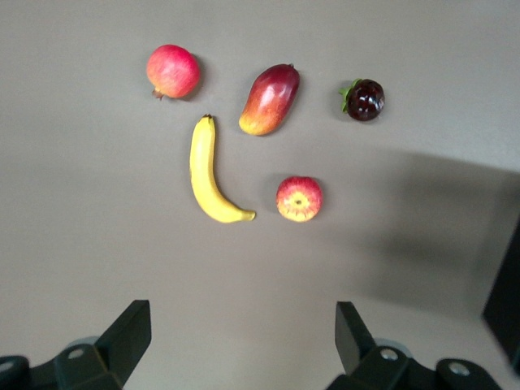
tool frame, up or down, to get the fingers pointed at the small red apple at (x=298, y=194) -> The gripper should go up.
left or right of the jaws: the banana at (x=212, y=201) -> Left, as far as I can tell.
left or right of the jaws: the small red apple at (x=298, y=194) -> Right, as far as I can tell.
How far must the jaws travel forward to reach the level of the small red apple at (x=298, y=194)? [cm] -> 32 cm.
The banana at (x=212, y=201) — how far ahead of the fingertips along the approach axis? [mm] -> Around 372 mm to go.
